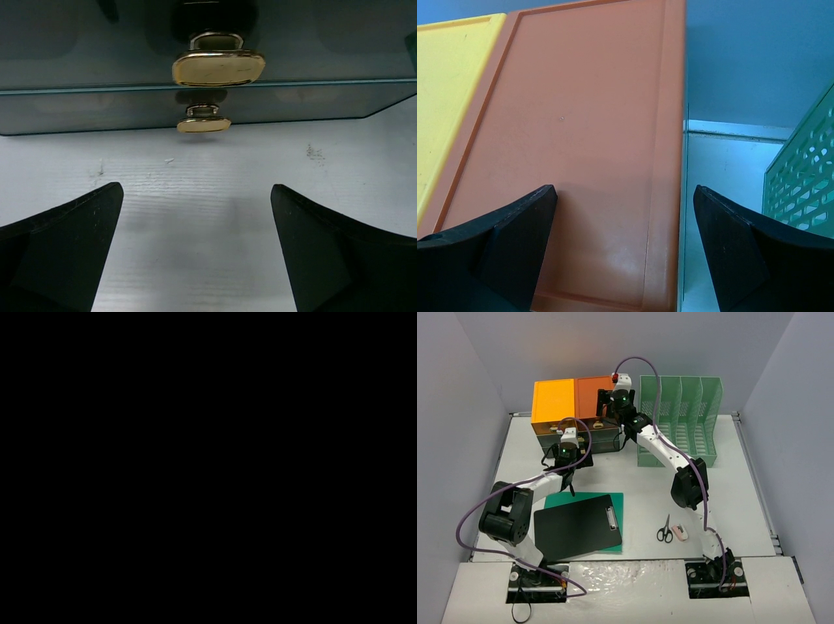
Let me know the depth of the brass handle near (218, 67). Use inches. Round it.
4 inches

Say how far the surface at (166, 182) is from the brass handle near (218, 67). Use inches. Round it.
5 inches

Between the white desk near (215, 246) and the surface at (136, 51), which is further from where the shot was taken?
The white desk near (215, 246)

If I drew a straight line from the surface at (136, 51) to the surface at (141, 111), how long would it be (inches)? Round it.
3 inches

Measure how far the white desk near (215, 246) and the surface at (357, 138) are from each other. Use inches. Round it.
7 inches

